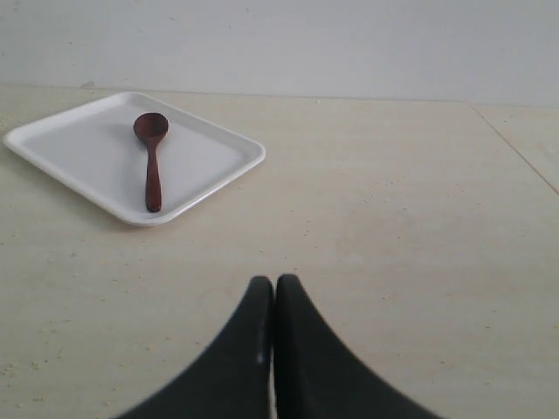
How far off is the point at (555, 43) from whoever took this picture? Round it. Don't use digits.
Answer: Sixty-five centimetres
How far off is the point at (311, 95) from whoever took this picture? Round it. Don't use digits.
Answer: Sixty-eight centimetres
How far off is the point at (141, 302) from whoever took this picture? Round it. Don't use digits.
Answer: Thirty-three centimetres
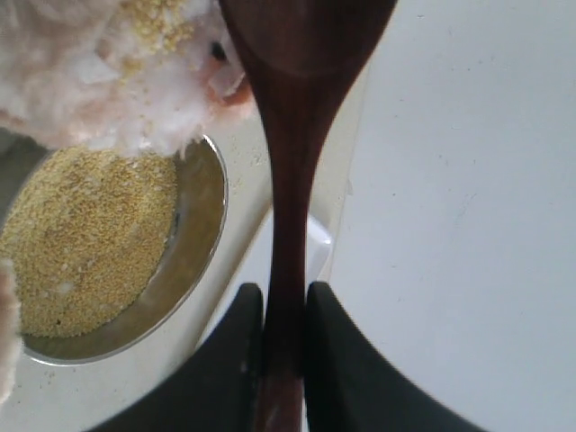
How far off is the point at (387, 166) from whoever took this picture? Round it. Don't use digits.
Answer: Fifty-six centimetres
How far off is the point at (514, 118) from whoever took this picture? Round it. Don't use digits.
Answer: Forty-five centimetres
How far off is the point at (200, 305) from whoever took this picture? Round it. Don't use digits.
Answer: Forty-one centimetres
